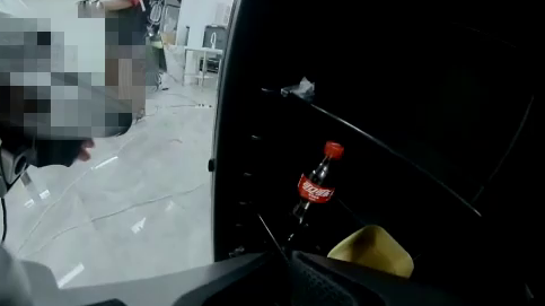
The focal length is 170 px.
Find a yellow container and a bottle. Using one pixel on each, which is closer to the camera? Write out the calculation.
Yellow container: at (369, 247), depth ~ 28.2 cm
Bottle: at (315, 191), depth ~ 25.5 cm
Depths: 25.5 < 28.2
Answer: bottle
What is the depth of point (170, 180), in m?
0.949
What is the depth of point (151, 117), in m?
1.586
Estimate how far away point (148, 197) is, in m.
0.794
